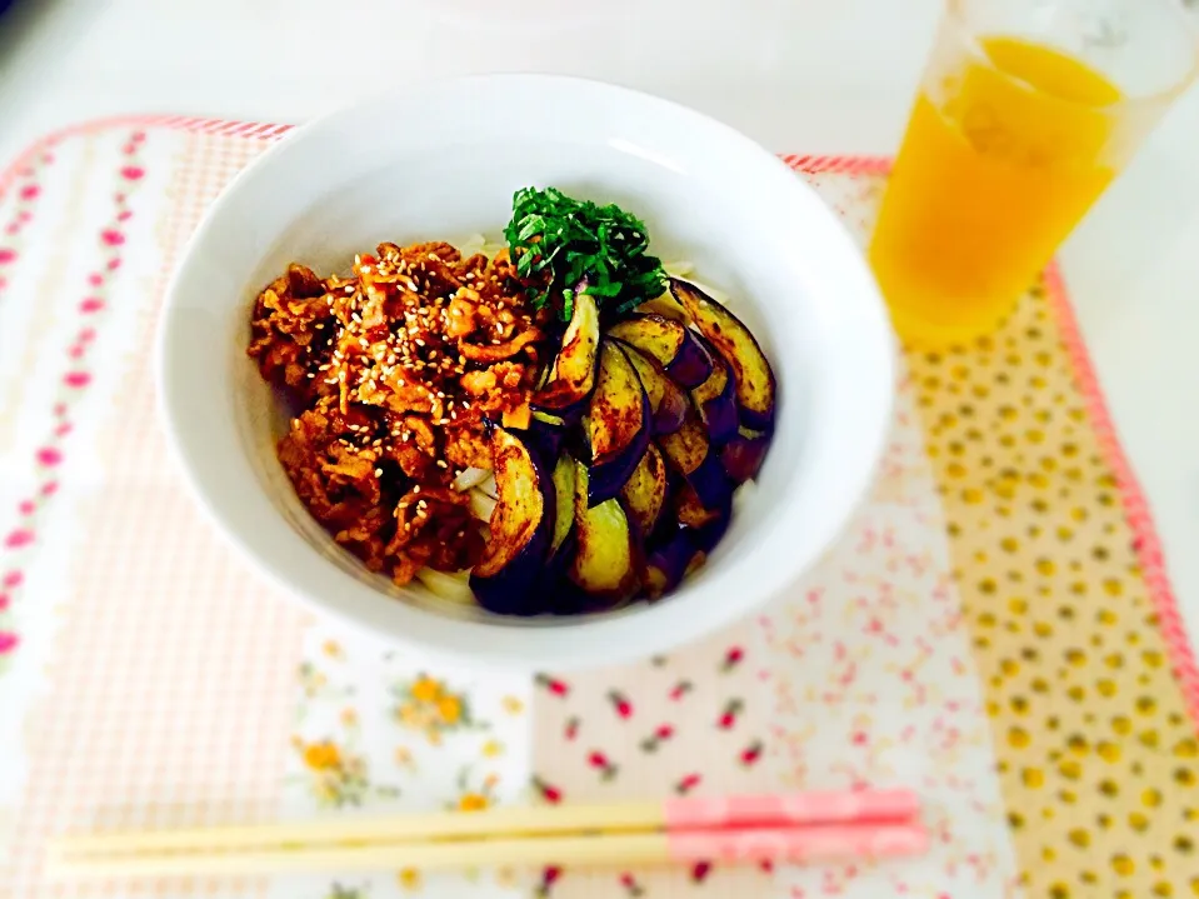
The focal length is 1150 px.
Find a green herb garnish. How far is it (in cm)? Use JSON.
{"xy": [581, 253], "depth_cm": 31.6}
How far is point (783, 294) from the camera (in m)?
0.330
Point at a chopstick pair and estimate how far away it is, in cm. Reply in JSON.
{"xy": [523, 840], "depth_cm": 29.1}
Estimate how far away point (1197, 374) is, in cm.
39.9
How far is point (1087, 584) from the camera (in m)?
0.350
